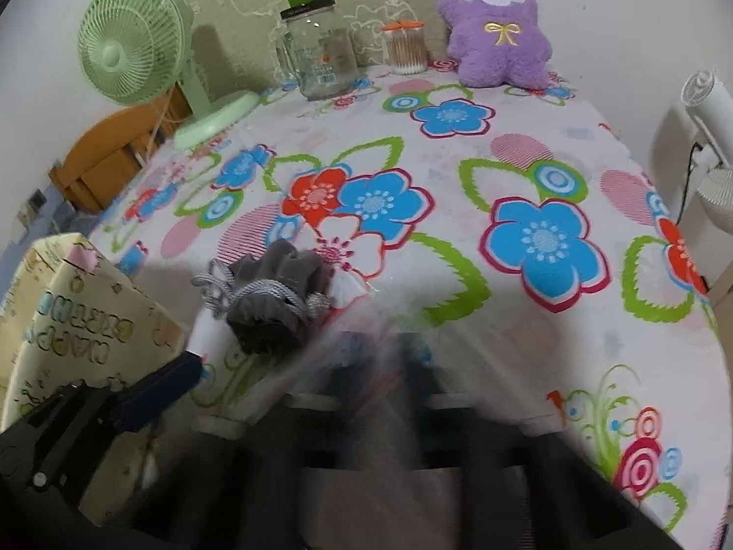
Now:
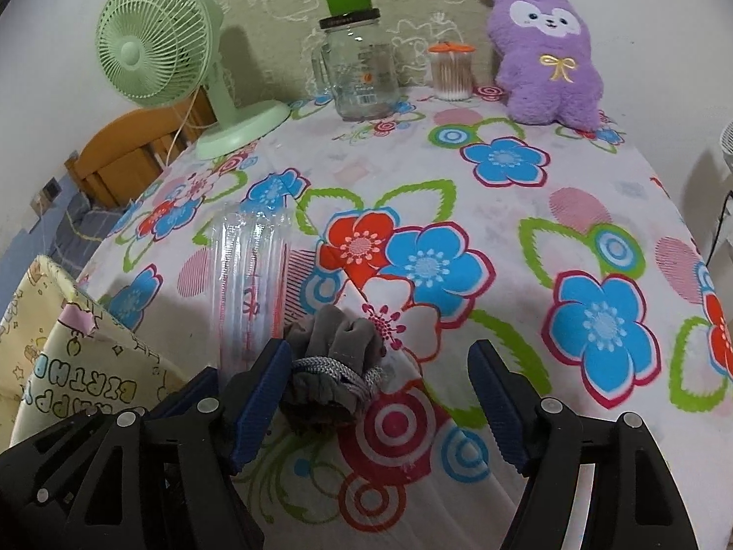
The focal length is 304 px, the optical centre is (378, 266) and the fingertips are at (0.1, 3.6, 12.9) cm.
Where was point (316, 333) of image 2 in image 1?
[265, 262]
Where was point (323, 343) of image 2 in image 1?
[271, 270]
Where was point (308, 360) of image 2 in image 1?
[255, 283]
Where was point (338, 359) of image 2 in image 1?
[283, 283]
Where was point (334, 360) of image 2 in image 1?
[279, 283]
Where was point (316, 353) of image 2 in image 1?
[262, 278]
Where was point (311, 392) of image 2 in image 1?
[256, 311]
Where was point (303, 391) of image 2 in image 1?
[250, 310]
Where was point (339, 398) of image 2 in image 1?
[281, 316]
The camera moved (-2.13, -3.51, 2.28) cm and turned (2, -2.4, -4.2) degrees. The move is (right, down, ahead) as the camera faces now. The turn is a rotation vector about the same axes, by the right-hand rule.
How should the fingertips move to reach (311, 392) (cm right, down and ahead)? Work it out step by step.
In image 1: (256, 311)
Lens distortion: too large to triangulate
Depth by eye ≈ 11.7 cm
Right of the camera ≈ -2.8 cm
Down from the camera ≈ 5.3 cm
From the fingertips = (right, down, depth) - fingertips = (-2.8, 5.3, 11.7) - (0.1, 3.6, 12.9) = (-2.9, 1.7, -1.2) cm
Between the fingers? maybe
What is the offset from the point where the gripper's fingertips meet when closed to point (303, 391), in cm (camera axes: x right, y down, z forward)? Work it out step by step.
In image 1: (250, 310)
Lens distortion: too large to triangulate
Depth by eye ≈ 11.7 cm
Right of the camera ≈ -3.1 cm
Down from the camera ≈ 5.2 cm
From the fingertips = (right, down, depth) - fingertips = (-3.1, 5.2, 11.7) - (0.1, 3.6, 12.9) = (-3.2, 1.6, -1.2) cm
Between the fingers? maybe
